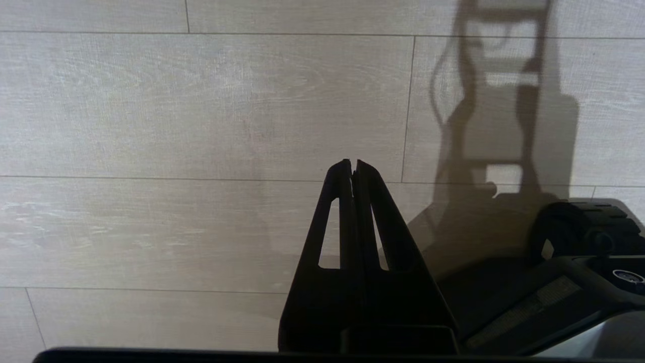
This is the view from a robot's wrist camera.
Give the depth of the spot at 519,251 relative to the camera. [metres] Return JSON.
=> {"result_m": 0.507}
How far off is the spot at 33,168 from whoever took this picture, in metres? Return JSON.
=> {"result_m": 0.479}
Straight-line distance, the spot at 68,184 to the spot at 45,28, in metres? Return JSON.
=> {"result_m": 0.214}
